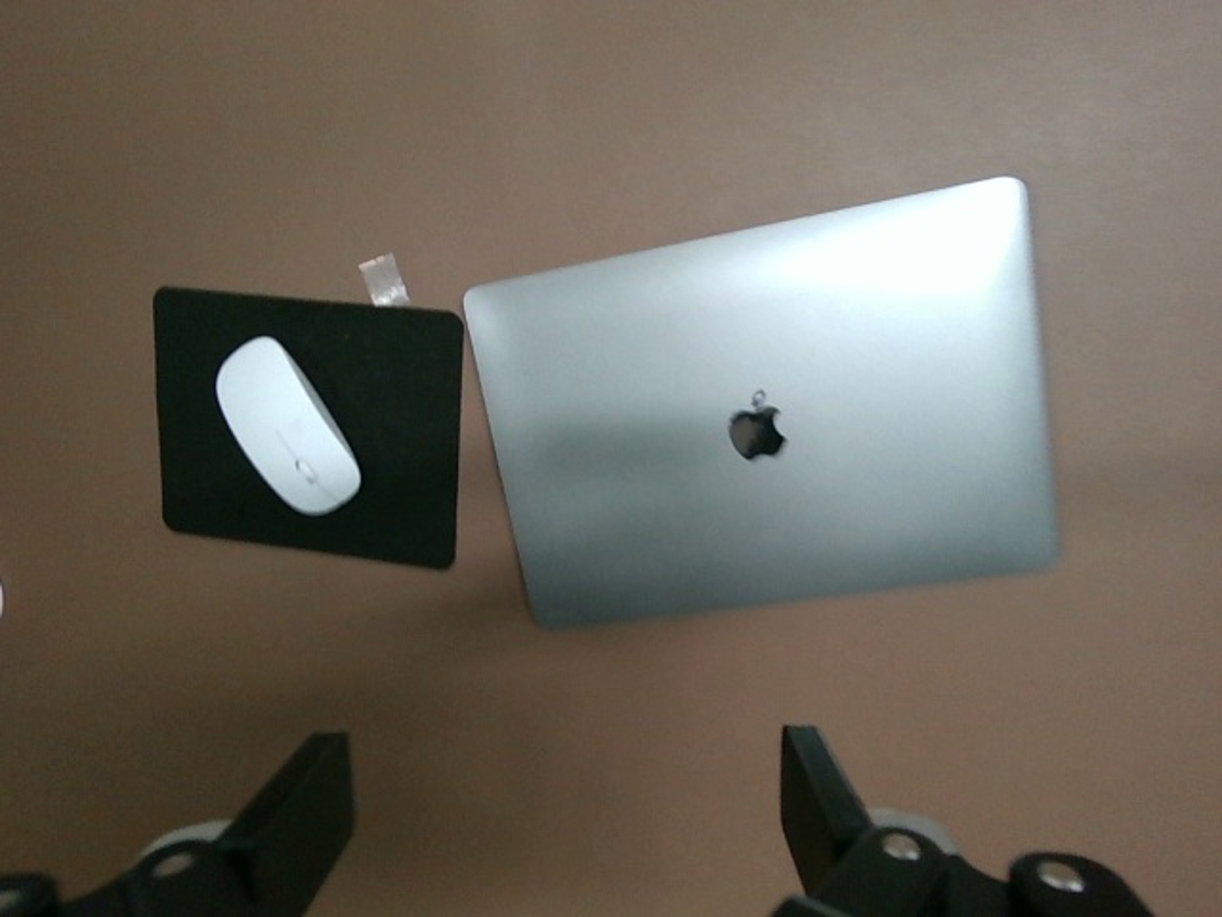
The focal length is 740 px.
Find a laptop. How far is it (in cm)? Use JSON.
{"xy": [783, 411], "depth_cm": 41.3}
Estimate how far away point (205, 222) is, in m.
0.451
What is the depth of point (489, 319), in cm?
42.8
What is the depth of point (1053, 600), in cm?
41.6
